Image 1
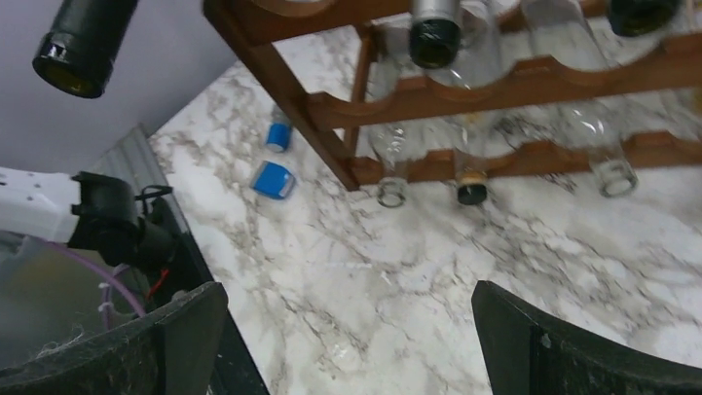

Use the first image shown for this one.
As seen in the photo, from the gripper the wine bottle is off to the right.
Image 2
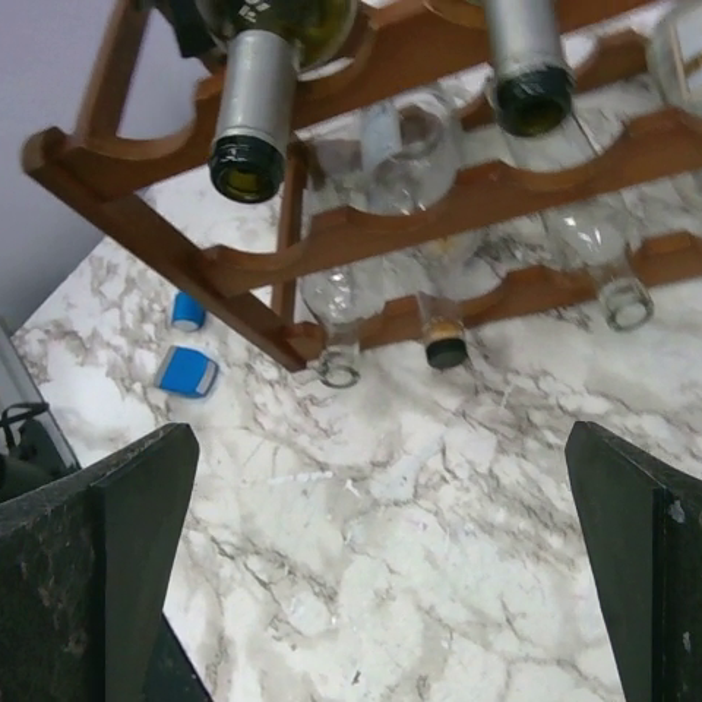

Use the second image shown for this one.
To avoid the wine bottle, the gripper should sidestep left.
